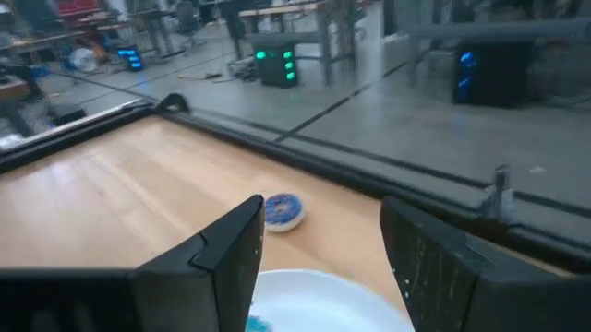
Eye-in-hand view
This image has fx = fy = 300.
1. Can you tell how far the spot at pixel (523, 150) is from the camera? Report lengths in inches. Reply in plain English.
The z-distance from the camera to the spot at pixel (523, 150) is 70.2 inches.
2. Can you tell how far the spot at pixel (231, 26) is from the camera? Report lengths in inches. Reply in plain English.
The z-distance from the camera to the spot at pixel (231, 26) is 167.1 inches.
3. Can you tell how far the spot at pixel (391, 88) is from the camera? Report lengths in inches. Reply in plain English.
The z-distance from the camera to the spot at pixel (391, 88) is 118.9 inches.
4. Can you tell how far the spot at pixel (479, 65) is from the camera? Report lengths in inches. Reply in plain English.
The z-distance from the camera to the spot at pixel (479, 65) is 90.8 inches.
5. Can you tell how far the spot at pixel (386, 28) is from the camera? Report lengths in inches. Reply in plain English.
The z-distance from the camera to the spot at pixel (386, 28) is 146.0 inches.
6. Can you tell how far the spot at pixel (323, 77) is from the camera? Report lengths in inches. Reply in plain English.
The z-distance from the camera to the spot at pixel (323, 77) is 142.2 inches.
